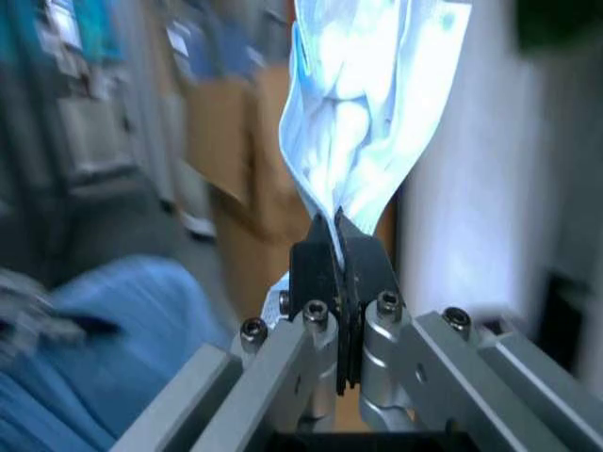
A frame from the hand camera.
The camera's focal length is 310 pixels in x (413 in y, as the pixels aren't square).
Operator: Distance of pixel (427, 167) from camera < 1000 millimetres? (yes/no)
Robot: yes
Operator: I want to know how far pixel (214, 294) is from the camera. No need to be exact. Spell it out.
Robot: one thousand one hundred thirteen millimetres
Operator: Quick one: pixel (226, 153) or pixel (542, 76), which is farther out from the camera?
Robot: pixel (226, 153)
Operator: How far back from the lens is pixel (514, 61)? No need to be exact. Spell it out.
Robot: four hundred eighty-seven millimetres
